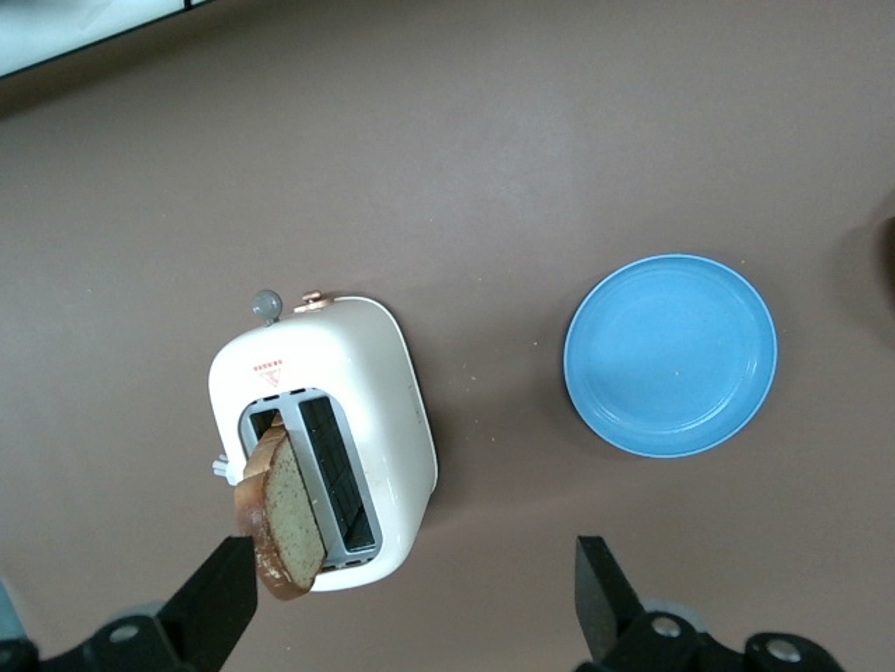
Question: Tell me whether the white toaster or the blue plate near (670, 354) is closer to the end effector's fingertips. Answer in JSON.
Answer: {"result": "white toaster"}

